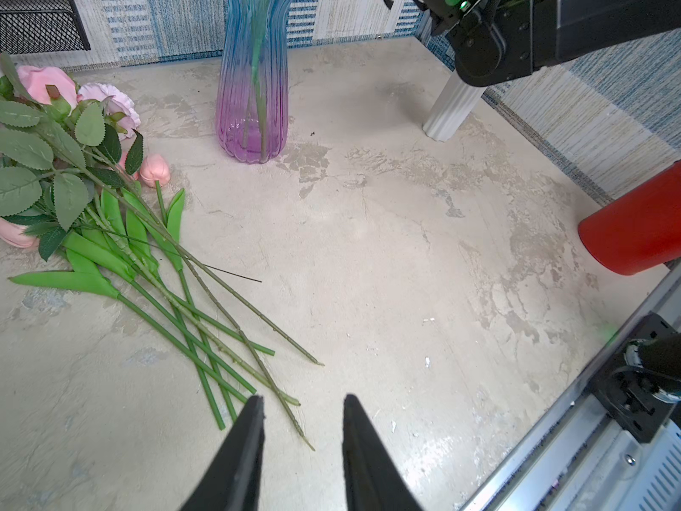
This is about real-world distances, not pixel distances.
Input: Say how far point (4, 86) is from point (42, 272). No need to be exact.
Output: roughly 17 cm
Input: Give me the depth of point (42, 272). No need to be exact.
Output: roughly 26 cm
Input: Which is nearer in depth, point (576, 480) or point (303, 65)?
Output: point (576, 480)
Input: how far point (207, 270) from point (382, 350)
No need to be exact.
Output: roughly 22 cm
